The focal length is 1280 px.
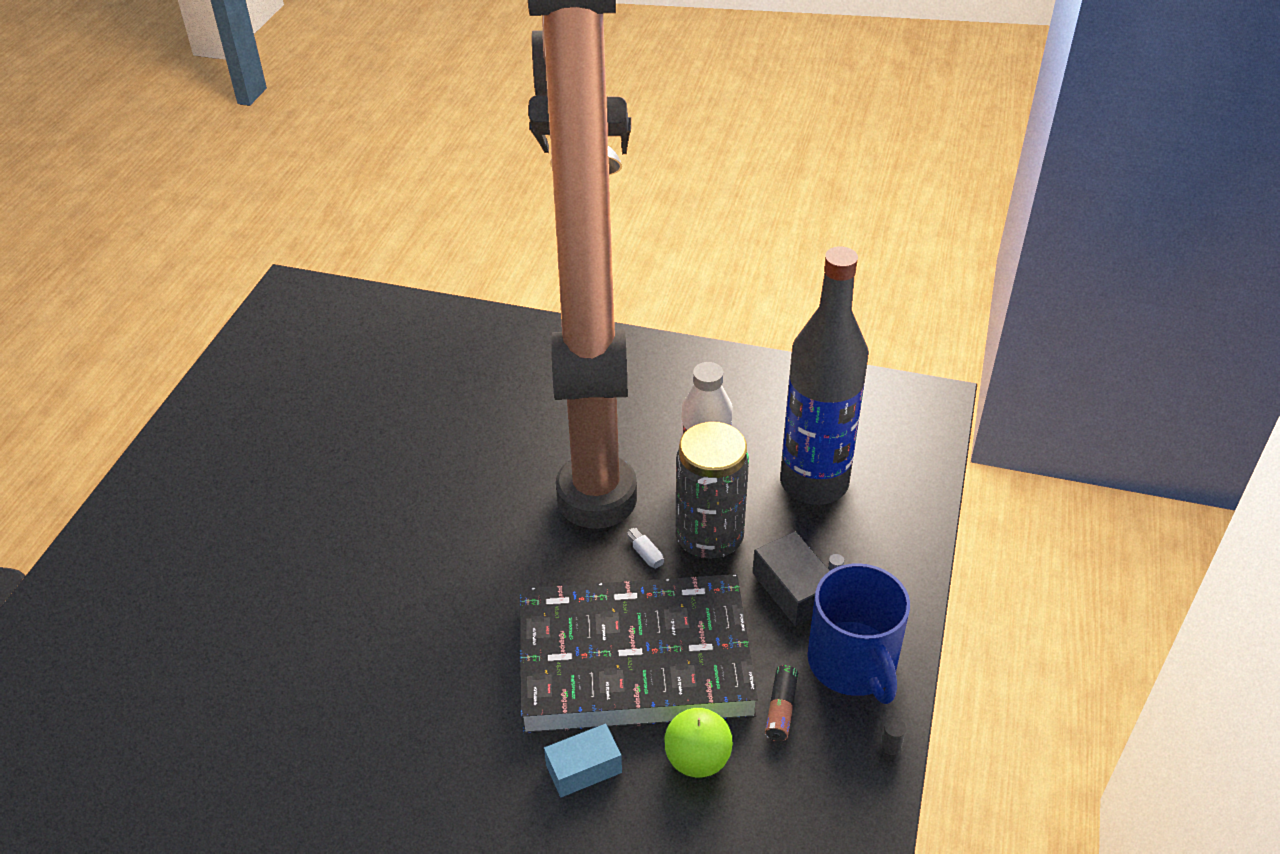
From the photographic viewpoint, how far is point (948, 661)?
2.210m

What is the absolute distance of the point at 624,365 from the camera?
3.964 feet

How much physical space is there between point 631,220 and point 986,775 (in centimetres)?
164.4

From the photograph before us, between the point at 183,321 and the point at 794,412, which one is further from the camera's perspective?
the point at 183,321

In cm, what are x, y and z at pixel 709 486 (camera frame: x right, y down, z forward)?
(6.7, 5.8, 123.4)

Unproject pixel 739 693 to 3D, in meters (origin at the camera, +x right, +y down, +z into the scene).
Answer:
(0.091, 0.243, 1.165)

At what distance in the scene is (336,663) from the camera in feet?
4.032

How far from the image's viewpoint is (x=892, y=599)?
1.197m

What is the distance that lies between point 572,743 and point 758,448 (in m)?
0.439

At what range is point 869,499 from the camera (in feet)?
4.503

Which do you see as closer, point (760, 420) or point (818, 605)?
point (818, 605)

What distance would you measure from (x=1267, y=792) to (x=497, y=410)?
0.893 meters

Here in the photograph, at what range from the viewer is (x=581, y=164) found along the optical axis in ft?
3.624

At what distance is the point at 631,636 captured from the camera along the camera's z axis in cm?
121.2

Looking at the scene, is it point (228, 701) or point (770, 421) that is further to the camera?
point (770, 421)

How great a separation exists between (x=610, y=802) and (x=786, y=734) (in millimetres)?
169

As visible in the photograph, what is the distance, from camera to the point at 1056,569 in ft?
7.718
